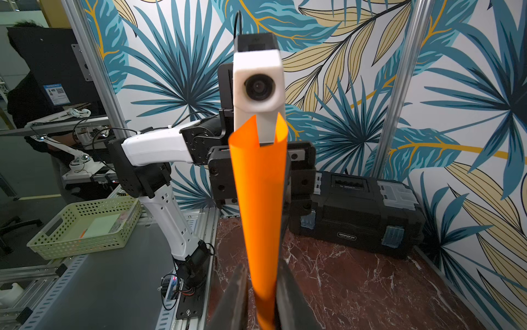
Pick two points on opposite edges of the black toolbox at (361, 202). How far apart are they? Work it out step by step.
Actual span ~ 24.1 cm
Opposite edges: (351, 246), (367, 177)
Span in pixels = sqrt((367 - 351)**2 + (246 - 177)**2) = 71 px
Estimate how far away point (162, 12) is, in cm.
52.9
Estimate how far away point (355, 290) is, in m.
0.548
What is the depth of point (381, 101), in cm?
70.7
